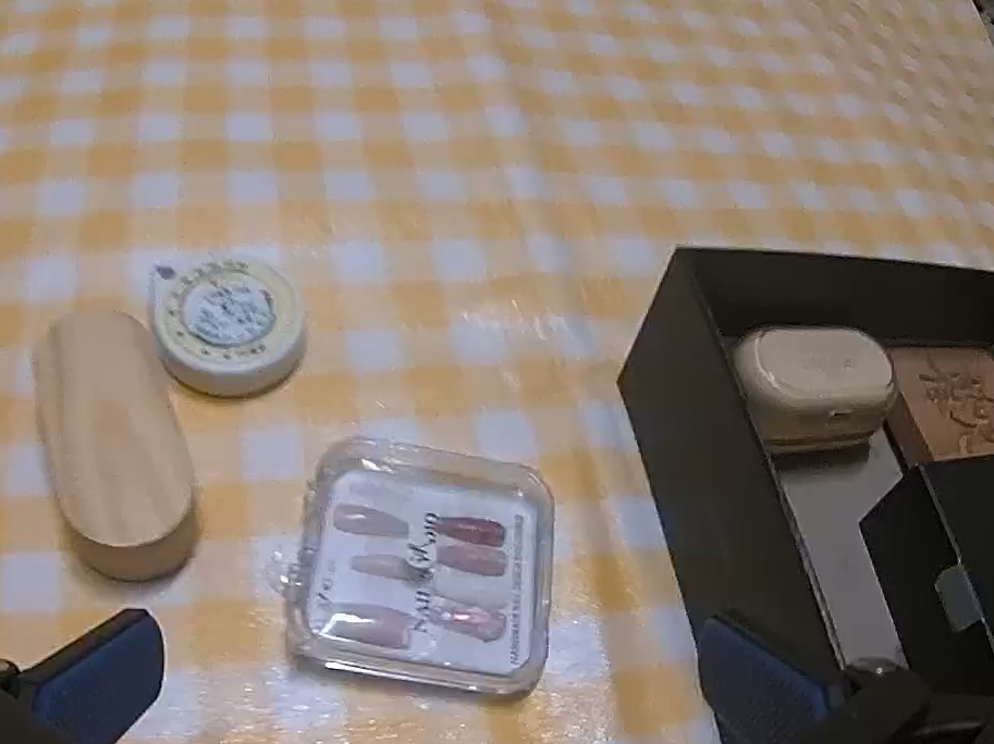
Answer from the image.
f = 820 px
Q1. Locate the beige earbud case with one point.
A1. (x=814, y=386)

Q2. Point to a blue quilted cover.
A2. I can't answer that: there isn't a blue quilted cover in the photo.

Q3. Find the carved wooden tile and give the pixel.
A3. (x=967, y=403)

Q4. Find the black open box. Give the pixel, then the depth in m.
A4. (x=695, y=419), 0.23 metres

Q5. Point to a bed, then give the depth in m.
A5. I don't see any bed in this image.

